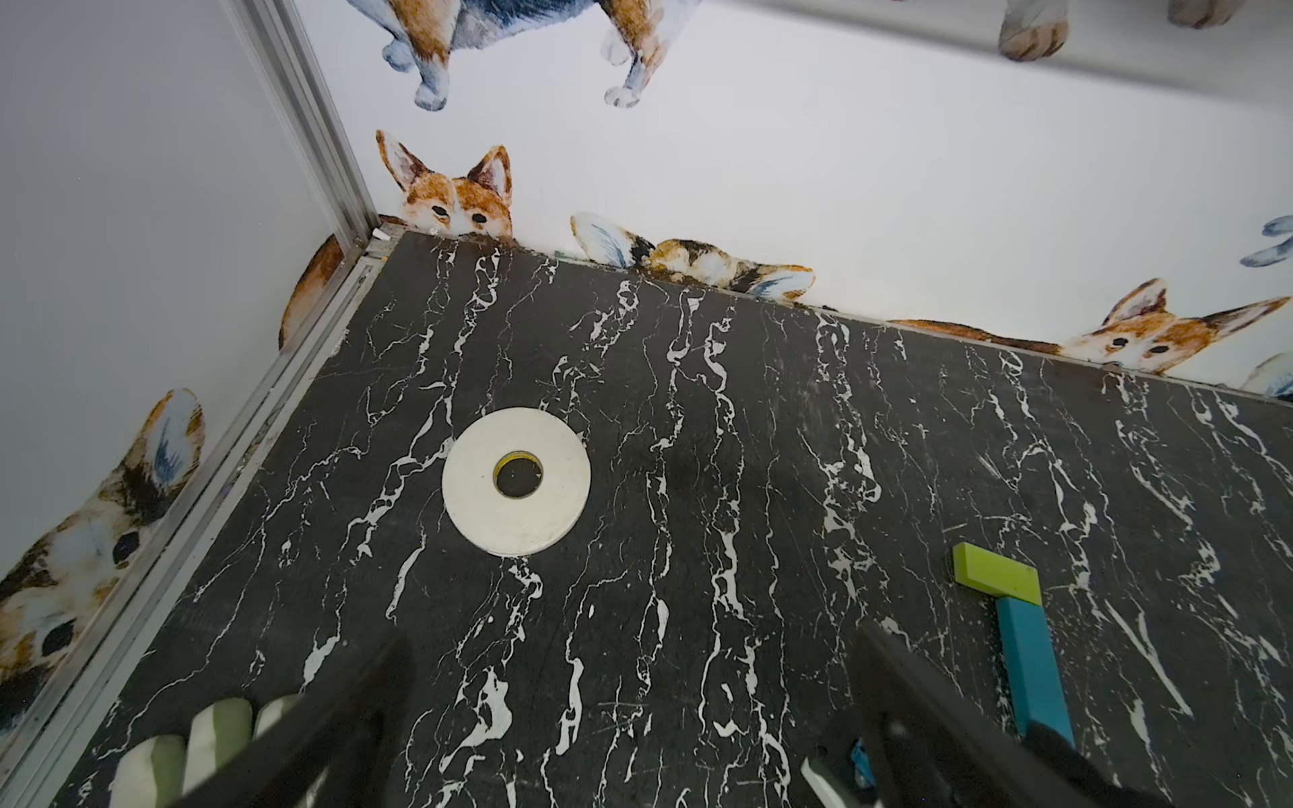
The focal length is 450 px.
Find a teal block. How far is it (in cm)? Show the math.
Position in the image: (1025, 635)
Edges: (1008, 677), (1057, 666)
Size in pixels = sqrt((1057 - 1008)**2 + (677 - 666)**2) = 50 px
Real size ~ 3.8 cm
Distance = focal length * real size / size in pixels = 450 * 3.8 / 50 = 34.2 cm
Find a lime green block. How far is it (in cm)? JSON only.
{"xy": [985, 570], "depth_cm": 37.0}
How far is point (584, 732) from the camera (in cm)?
30.0
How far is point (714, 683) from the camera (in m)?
0.32
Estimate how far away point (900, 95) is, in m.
0.38
